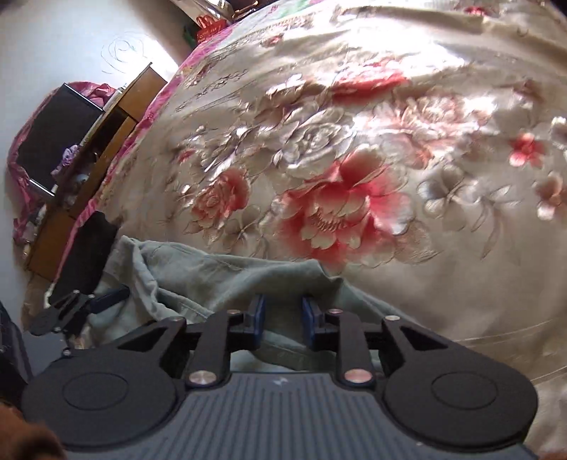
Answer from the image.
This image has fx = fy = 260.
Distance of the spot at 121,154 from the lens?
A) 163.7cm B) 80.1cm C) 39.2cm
B
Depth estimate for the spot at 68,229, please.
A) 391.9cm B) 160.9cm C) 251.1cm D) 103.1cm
D
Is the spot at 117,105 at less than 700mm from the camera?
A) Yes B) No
B
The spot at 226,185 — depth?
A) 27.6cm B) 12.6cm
A
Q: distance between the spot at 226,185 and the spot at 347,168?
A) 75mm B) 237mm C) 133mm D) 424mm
C
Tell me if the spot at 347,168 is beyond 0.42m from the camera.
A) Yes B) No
B
